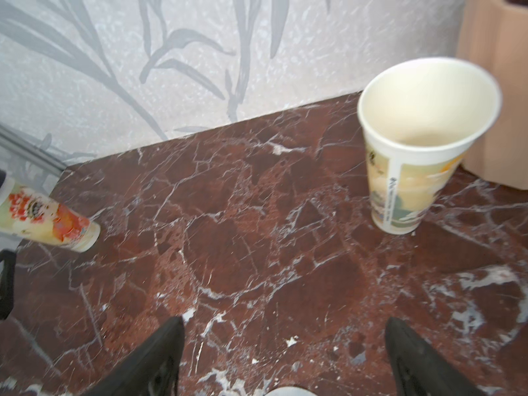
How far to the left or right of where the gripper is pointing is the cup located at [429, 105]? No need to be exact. 130 millimetres to the right
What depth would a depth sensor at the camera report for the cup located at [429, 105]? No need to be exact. about 199 millimetres
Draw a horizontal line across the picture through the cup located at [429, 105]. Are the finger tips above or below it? below
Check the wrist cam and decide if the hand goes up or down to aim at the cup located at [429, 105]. up
